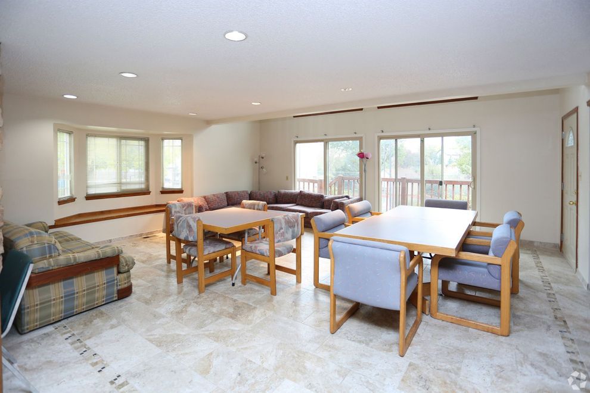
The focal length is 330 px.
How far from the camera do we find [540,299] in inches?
127

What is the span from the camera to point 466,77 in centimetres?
352

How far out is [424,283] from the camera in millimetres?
3314

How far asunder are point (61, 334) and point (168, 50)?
95.8 inches

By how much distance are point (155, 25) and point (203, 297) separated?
2.46 metres

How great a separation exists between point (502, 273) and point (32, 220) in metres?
5.64

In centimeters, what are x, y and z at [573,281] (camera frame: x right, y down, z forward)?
(312, 95, 370)

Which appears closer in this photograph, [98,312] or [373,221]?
[98,312]

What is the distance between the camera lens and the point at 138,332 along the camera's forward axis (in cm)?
266

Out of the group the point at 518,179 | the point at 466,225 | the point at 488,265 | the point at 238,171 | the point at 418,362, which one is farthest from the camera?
the point at 238,171

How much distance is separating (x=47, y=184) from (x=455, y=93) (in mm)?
5659

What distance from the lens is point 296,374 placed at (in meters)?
2.12

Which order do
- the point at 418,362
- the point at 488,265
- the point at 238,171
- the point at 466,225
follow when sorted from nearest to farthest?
the point at 418,362
the point at 488,265
the point at 466,225
the point at 238,171

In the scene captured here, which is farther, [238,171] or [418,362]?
[238,171]

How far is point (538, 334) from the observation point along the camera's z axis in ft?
8.40

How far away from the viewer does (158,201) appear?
6.92m

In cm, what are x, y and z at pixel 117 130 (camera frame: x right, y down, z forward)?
(-324, -122, 603)

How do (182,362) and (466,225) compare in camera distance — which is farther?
(466,225)

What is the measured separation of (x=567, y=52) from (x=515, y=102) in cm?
284

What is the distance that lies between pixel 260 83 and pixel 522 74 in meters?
2.75

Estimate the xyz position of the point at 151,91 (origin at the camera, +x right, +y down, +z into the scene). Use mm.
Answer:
(-1779, -1300, 4074)

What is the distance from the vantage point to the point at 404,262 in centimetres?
214

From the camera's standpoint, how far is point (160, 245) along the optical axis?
5500 millimetres
